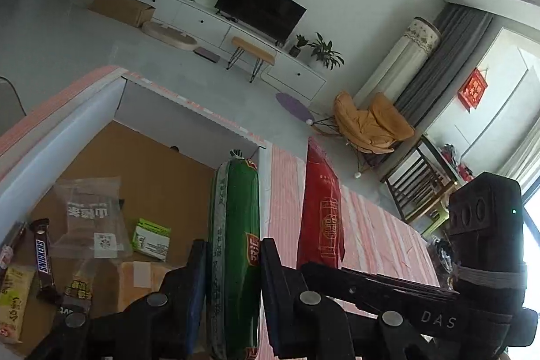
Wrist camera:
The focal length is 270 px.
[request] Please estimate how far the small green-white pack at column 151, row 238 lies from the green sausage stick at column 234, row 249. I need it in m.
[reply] About 0.300 m apart.
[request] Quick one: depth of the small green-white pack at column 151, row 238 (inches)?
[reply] About 14.5 in.
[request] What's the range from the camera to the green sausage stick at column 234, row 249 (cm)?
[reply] Looks like 9.7 cm.
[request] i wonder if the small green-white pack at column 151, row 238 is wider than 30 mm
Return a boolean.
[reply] true
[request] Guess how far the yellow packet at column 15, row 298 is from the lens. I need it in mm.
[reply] Somewhere near 208 mm.
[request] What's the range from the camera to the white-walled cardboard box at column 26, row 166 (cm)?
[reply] 24.6 cm.
